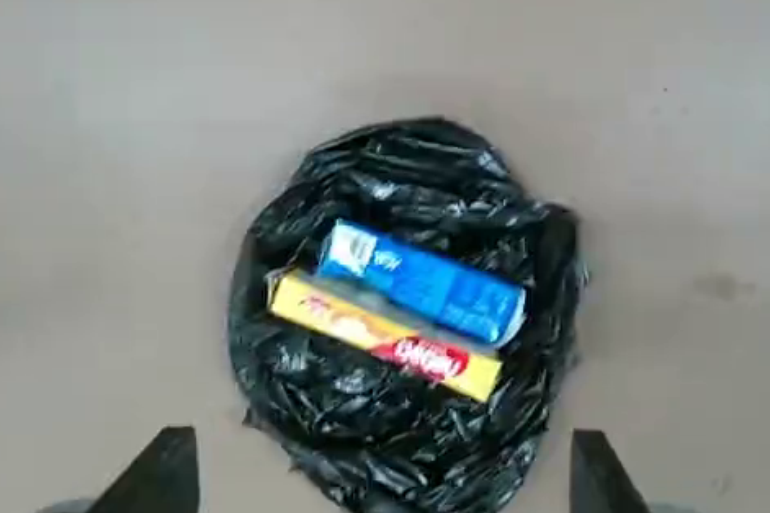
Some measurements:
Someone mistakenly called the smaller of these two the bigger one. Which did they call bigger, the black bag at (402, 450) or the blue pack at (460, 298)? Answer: The blue pack
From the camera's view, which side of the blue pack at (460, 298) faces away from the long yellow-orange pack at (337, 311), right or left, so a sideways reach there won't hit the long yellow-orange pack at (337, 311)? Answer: Right
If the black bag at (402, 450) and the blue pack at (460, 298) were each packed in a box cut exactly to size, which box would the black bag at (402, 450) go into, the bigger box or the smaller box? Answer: The bigger box
